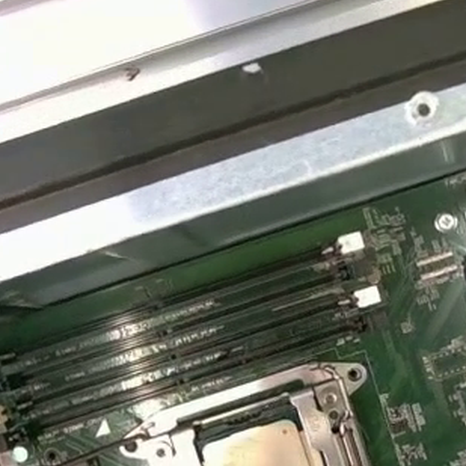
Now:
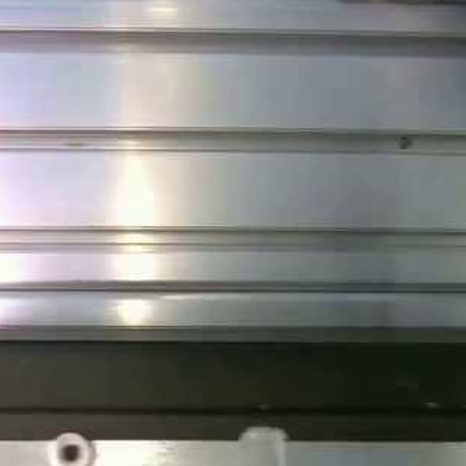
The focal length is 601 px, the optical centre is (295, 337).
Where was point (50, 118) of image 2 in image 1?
out of view
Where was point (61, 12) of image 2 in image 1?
out of view
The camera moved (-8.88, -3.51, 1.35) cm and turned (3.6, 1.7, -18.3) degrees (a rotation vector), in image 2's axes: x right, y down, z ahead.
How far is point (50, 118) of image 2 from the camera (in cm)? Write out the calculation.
Same point in image 1: out of view, so can't triangulate
Depth by eye ≈ 23.5 cm
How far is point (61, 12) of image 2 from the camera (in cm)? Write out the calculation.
Same point in image 1: out of view, so can't triangulate
Depth by eye ≈ 23.3 cm
